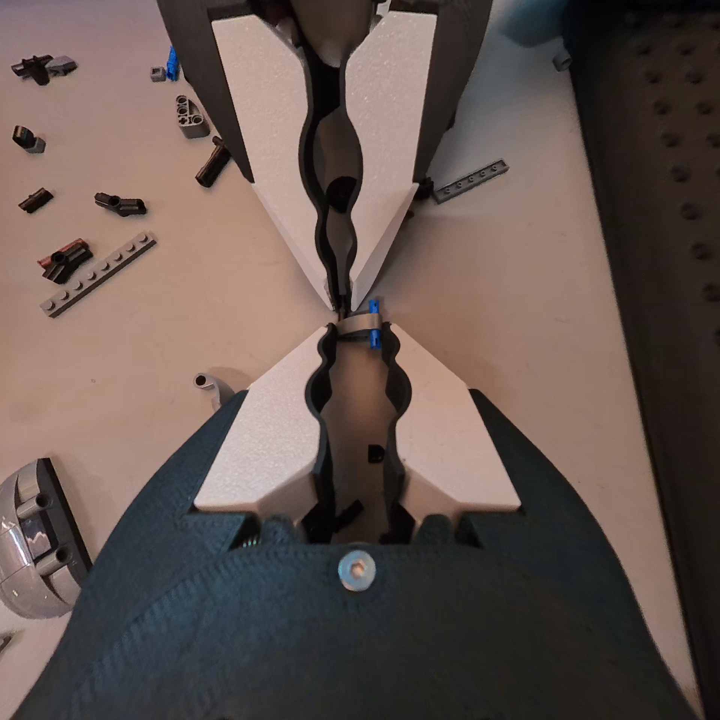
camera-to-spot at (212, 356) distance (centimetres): 15.3
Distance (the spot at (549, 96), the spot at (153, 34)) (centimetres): 26.1
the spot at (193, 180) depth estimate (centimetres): 17.6
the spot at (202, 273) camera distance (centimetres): 16.3
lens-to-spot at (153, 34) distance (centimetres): 20.0
